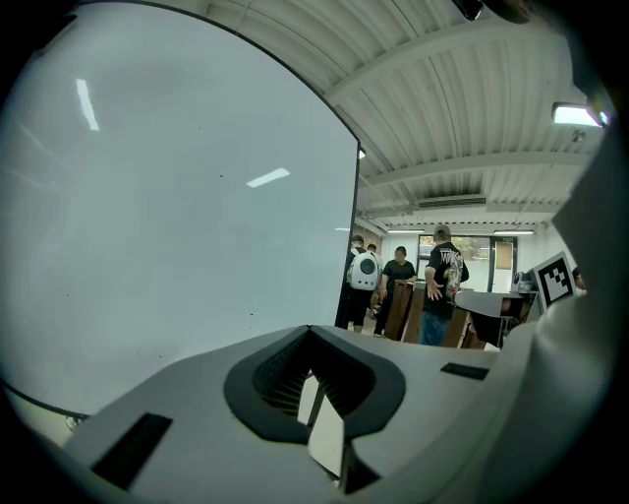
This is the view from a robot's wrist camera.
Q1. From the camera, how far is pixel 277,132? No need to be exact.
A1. 27 cm

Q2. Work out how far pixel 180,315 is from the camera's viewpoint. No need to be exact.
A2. 17 cm

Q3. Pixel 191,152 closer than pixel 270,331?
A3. Yes

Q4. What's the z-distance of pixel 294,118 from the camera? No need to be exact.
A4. 30 cm

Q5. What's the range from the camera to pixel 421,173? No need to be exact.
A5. 192 cm

